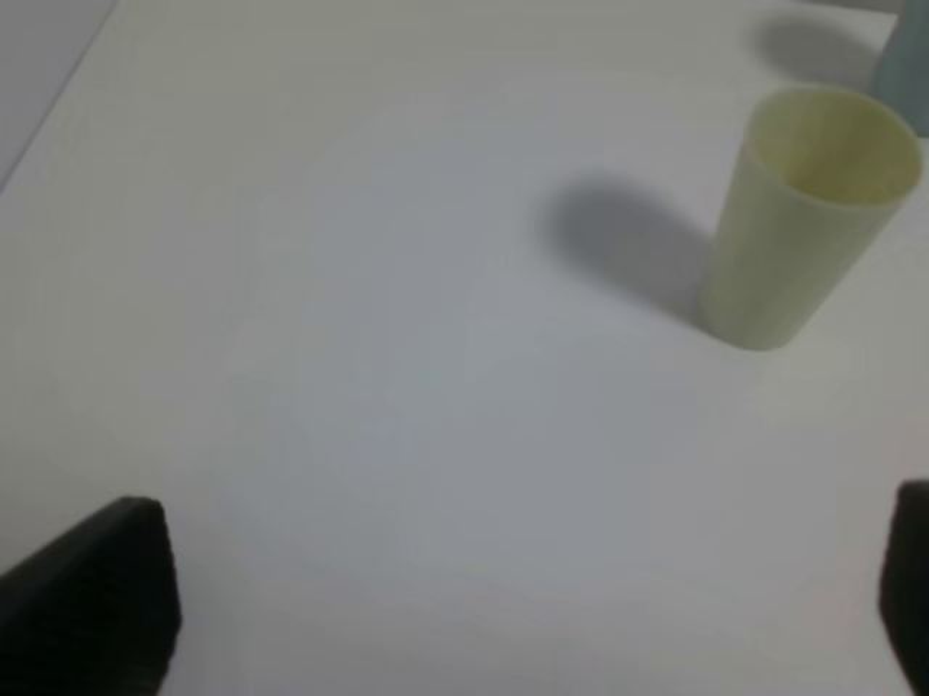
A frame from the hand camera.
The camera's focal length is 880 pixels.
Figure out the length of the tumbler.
about 4.6 inches
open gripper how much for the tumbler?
about 2.2 inches
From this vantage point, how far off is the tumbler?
about 12.1 inches
